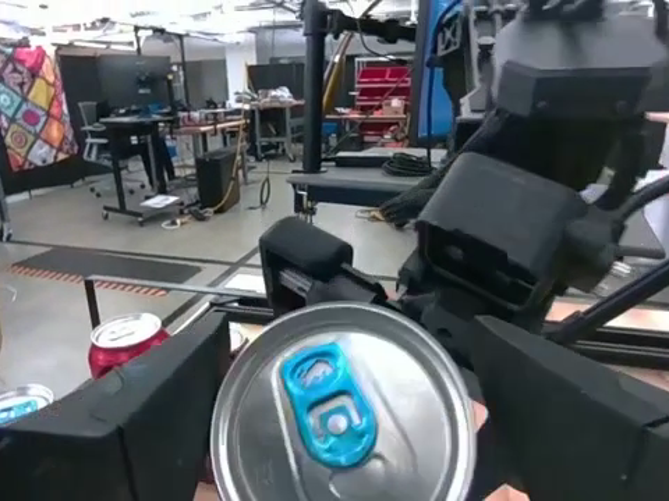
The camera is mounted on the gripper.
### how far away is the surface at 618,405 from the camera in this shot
roughly 2.6 inches

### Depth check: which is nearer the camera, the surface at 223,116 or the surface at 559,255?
the surface at 559,255

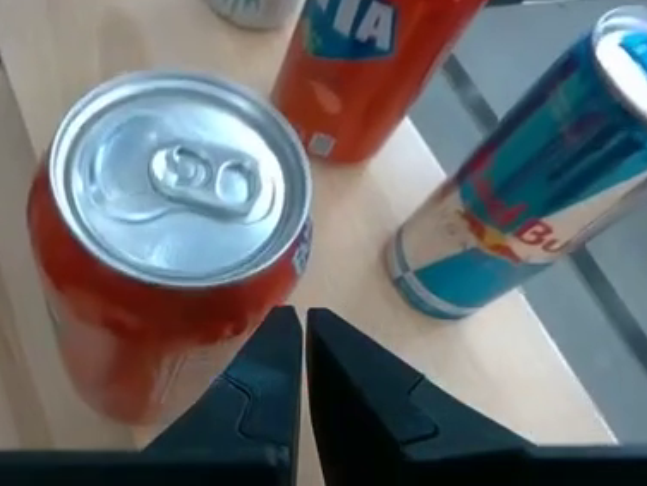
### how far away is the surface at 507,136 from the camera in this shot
roughly 7.7 inches

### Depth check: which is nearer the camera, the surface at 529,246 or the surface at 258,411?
the surface at 258,411

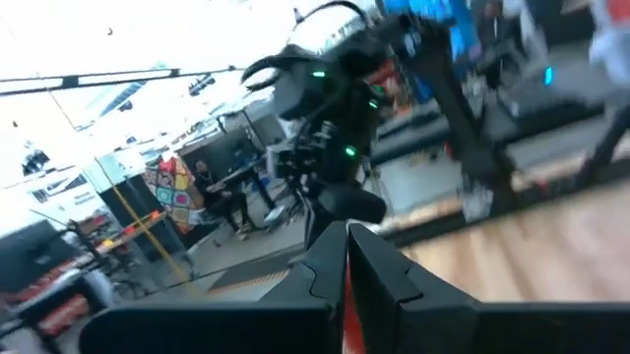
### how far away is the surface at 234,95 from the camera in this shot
roughly 210.1 inches

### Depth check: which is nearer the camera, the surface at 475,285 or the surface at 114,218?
the surface at 475,285

